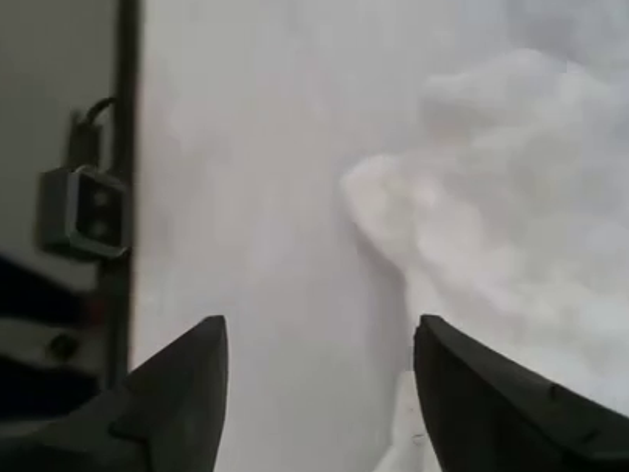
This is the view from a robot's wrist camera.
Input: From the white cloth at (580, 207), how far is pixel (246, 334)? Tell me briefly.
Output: It's about 17 centimetres.
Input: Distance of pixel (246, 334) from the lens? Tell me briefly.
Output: That's 25 centimetres.
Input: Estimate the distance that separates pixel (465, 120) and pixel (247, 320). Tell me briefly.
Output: About 15 centimetres.
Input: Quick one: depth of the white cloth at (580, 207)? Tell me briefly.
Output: It's about 23 centimetres away.
